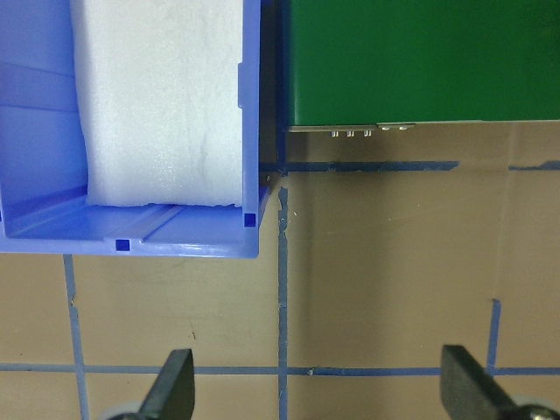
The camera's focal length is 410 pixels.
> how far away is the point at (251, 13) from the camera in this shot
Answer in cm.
26.7 cm
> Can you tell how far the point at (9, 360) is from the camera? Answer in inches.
18.9 in
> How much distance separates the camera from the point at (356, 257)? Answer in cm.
44.6 cm
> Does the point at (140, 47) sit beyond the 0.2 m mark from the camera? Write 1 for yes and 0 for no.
1
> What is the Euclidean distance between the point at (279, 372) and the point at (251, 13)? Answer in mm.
381 mm
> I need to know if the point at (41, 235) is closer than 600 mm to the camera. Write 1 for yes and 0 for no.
1
